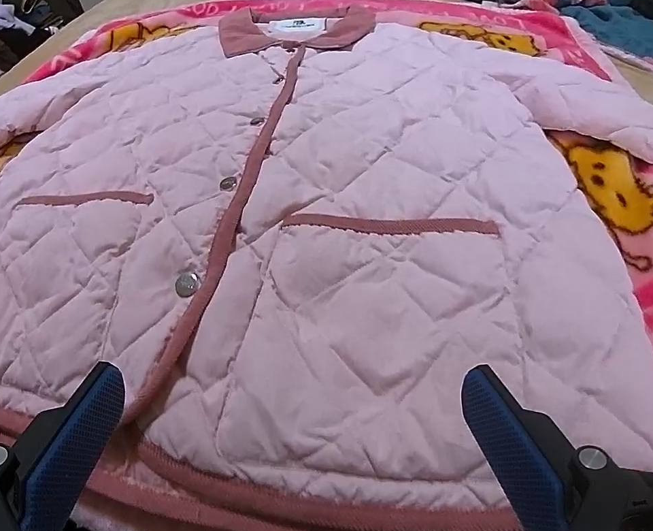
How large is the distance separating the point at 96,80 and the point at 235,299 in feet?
1.408

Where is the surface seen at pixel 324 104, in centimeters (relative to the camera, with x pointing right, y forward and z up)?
(-0.1, 38.8, 15.7)

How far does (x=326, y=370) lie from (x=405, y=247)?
0.095 meters

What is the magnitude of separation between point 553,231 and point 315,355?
6.86 inches

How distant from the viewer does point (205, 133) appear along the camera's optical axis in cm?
36.2

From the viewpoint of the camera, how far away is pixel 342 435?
181 mm

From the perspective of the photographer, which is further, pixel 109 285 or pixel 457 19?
pixel 457 19

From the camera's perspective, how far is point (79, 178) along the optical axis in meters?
0.316

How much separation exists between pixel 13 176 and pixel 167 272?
241 mm

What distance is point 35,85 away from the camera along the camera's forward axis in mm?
485

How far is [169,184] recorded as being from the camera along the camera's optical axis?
30.3 cm

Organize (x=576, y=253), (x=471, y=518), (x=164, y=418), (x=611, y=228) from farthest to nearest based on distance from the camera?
(x=611, y=228) → (x=576, y=253) → (x=164, y=418) → (x=471, y=518)

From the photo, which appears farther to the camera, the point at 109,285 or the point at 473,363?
the point at 109,285

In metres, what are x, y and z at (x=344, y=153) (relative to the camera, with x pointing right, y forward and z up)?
(0.015, 0.327, 0.089)

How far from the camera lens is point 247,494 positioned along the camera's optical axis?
16.9cm

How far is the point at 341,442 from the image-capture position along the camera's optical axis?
0.178m

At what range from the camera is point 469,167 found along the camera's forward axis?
0.301 m

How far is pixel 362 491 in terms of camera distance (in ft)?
0.547

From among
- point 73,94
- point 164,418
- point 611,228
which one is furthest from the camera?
point 73,94

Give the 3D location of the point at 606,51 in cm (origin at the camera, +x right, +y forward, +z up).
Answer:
(58.1, 62.5, 42.3)

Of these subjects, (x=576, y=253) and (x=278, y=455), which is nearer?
(x=278, y=455)

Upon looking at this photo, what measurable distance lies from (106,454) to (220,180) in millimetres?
212
